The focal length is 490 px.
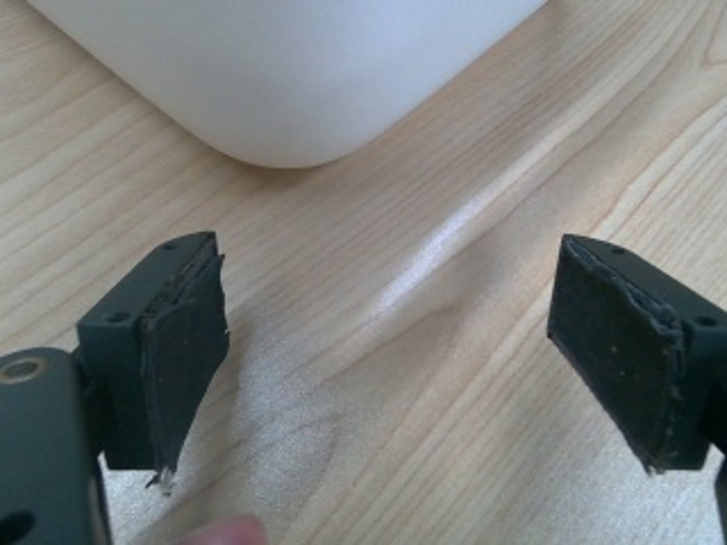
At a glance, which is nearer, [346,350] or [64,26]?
[346,350]

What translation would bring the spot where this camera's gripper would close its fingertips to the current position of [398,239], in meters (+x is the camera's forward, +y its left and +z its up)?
(0.023, -0.006, 0.004)

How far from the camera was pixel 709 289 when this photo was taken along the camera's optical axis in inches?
5.27

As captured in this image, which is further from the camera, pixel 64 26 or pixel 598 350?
pixel 64 26

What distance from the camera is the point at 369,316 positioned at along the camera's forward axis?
12.0 centimetres

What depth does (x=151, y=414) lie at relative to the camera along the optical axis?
69mm

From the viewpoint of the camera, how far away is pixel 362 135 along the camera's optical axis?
125mm

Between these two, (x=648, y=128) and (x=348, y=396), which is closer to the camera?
(x=348, y=396)

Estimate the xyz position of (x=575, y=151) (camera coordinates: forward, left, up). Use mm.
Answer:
(151, -65, 37)

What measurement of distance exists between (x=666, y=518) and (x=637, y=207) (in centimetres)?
8.2

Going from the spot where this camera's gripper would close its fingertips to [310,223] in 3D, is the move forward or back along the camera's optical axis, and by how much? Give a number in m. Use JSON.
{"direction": "forward", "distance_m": 0.022}

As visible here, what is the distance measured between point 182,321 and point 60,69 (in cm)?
11.3

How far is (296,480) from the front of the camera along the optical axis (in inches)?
4.01

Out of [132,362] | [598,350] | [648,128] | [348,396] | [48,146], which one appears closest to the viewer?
[132,362]

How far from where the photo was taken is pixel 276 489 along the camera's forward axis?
101mm

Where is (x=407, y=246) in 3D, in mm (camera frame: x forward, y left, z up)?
(130, -11, 7)

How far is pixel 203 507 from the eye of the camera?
0.098 metres

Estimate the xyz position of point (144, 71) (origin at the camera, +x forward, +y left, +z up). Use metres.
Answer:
(0.118, 0.053, 0.049)

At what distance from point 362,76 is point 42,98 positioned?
0.318 ft

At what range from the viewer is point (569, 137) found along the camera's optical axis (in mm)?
153

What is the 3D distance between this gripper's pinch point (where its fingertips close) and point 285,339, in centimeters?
3.0

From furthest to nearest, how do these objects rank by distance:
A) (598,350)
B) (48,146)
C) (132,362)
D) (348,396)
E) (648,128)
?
1. (648,128)
2. (48,146)
3. (348,396)
4. (598,350)
5. (132,362)

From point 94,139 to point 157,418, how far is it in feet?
0.319

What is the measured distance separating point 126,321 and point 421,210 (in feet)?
0.287

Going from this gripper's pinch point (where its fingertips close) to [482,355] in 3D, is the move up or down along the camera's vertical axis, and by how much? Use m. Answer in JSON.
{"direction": "down", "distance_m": 0.024}

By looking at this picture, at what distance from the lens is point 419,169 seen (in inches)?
5.57

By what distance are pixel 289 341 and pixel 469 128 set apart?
0.085 metres
